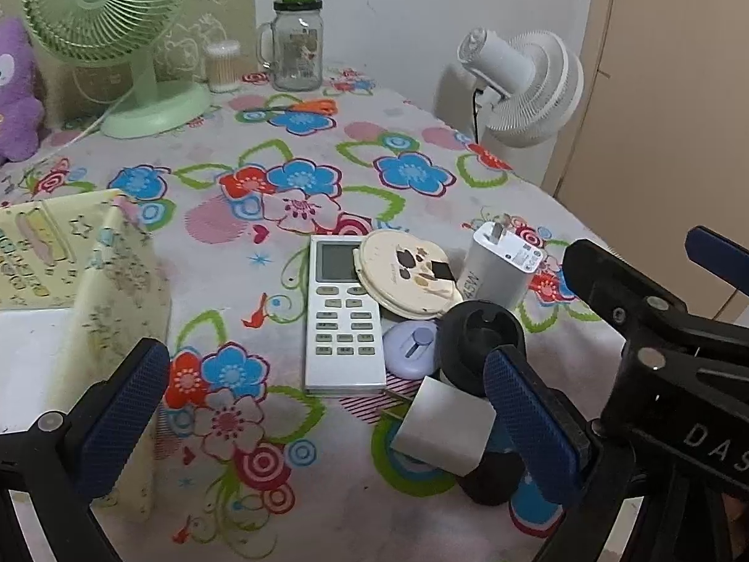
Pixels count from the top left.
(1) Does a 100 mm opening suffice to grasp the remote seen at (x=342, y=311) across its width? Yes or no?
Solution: Yes.
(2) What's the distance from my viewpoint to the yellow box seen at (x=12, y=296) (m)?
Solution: 0.203
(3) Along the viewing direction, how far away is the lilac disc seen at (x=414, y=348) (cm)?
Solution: 21.6
